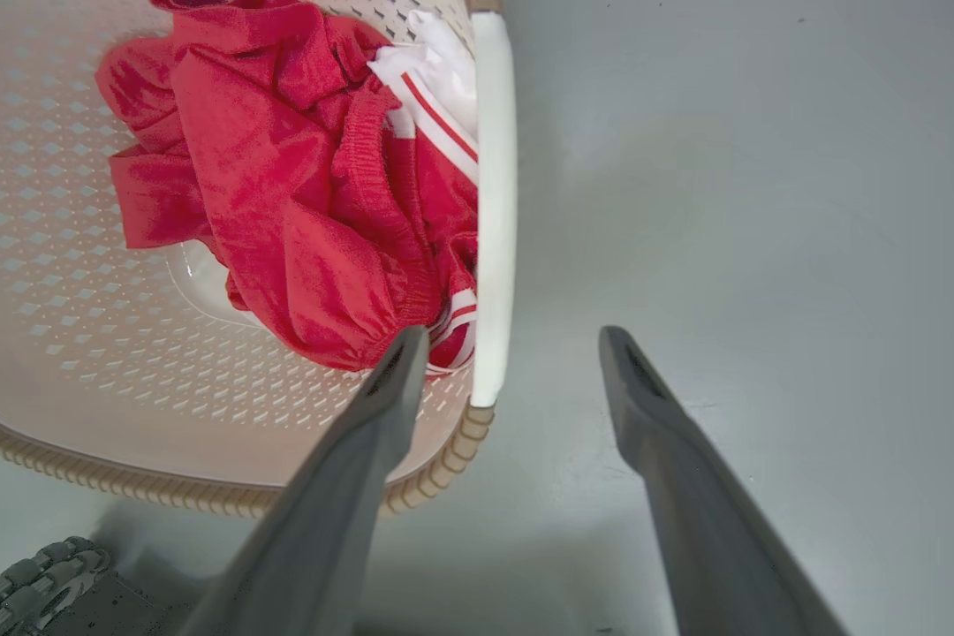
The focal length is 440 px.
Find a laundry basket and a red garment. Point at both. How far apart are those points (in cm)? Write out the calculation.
Laundry basket: pixel (124, 389), depth ≈ 25.7 cm
Red garment: pixel (269, 170), depth ≈ 26.4 cm
Offset in the image plane ≈ 15.9 cm
Depth offset = 26.4 − 25.7 = 0.7 cm
Distance = √(offset in the image plane² + depth offset²) = √(15.9² + 0.7²) = 15.9 cm
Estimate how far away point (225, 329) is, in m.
0.325
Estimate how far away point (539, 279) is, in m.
0.314
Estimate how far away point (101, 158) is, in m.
0.284
